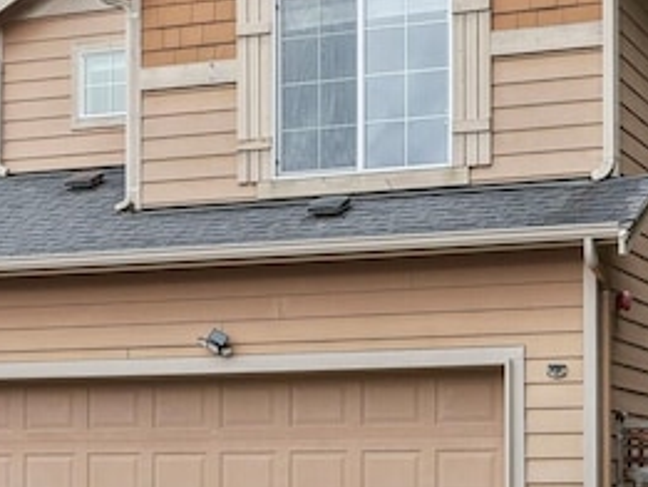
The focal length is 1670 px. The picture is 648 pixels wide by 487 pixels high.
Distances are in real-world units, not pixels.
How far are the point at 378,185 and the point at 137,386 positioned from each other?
7.42 feet

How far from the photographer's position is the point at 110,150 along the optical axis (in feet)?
45.2

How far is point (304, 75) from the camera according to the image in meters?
12.0

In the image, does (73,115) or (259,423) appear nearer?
(259,423)

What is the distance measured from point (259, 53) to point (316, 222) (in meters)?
1.50

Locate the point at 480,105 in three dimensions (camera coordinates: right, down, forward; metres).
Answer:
(1.06, -0.93, 11.29)

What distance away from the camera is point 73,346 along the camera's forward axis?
39.7ft

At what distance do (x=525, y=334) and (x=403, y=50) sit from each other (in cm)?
227

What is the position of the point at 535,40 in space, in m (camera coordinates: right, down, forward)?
(1.42, -1.36, 11.17)

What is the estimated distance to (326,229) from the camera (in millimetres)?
11113

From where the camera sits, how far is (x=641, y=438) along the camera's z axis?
11018 millimetres

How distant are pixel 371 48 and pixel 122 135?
284 centimetres

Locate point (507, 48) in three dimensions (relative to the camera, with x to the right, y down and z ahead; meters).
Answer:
(1.24, -1.32, 11.26)

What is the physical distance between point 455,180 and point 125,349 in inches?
104

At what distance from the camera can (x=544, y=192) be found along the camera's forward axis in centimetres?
1092

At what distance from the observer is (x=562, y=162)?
436 inches

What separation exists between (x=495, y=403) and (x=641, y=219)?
1.60m

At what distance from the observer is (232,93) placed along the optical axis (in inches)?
478

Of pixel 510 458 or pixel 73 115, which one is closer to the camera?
pixel 510 458

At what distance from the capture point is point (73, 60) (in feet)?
46.1

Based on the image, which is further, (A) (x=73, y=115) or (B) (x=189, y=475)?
(A) (x=73, y=115)
